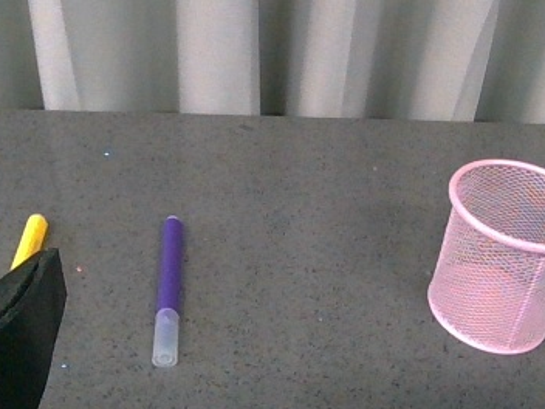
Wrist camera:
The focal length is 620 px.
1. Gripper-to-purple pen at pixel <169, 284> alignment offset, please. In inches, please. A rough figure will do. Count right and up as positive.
-3, -9
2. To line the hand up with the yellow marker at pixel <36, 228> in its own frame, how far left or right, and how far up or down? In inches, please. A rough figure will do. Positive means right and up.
-7, -9
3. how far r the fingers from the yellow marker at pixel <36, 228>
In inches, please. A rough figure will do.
16
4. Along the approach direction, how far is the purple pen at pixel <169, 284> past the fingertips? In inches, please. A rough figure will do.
10
